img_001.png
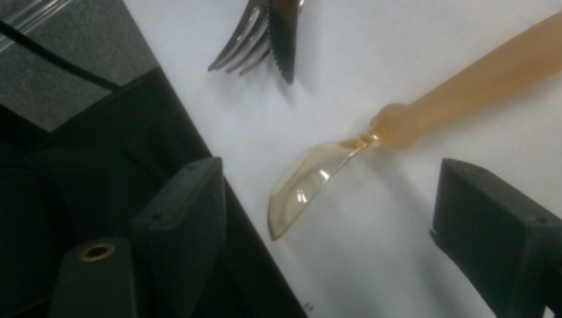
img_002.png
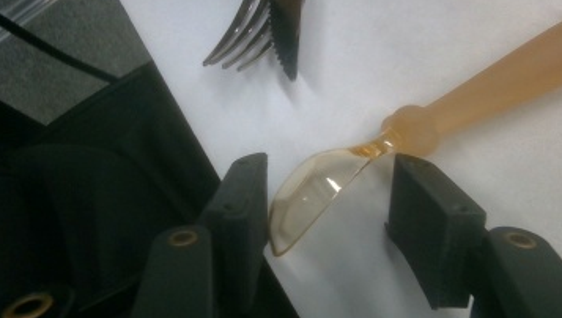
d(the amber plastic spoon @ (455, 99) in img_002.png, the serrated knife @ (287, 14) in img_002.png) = 65 millimetres
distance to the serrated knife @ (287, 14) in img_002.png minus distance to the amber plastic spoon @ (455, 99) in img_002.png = 23 millimetres
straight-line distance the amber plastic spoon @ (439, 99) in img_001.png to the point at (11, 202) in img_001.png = 185 millimetres
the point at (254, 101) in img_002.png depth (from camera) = 128 millimetres
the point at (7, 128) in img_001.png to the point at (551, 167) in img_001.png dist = 404 millimetres
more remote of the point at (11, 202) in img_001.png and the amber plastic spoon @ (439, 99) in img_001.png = the point at (11, 202) in img_001.png
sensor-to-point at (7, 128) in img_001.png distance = 324 millimetres
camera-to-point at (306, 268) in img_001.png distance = 120 millimetres
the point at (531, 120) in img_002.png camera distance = 106 millimetres
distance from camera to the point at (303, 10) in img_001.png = 145 millimetres
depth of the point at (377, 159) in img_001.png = 124 millimetres
